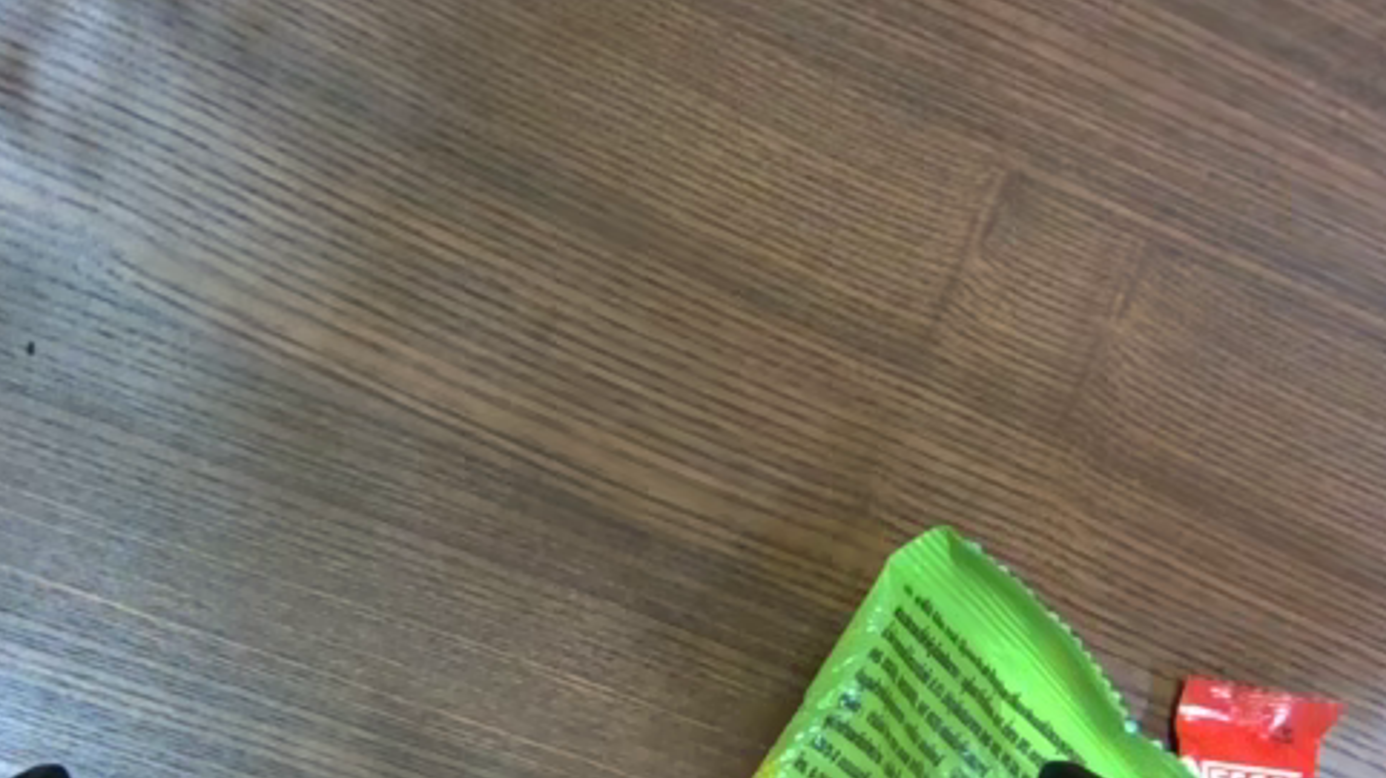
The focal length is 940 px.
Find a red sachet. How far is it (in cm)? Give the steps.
Pixel: (1249, 730)
Edges: (1176, 736), (1316, 770)
Span in pixels = √((1316 - 1176)² + (770 - 736)²) = 144 px
Actual span ≈ 3.3 cm
Depth = focal length · actual span / span in pixels = 940 · 3.3 / 144 = 21.5 cm
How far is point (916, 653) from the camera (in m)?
0.172
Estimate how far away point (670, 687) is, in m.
0.192
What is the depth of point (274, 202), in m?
0.182
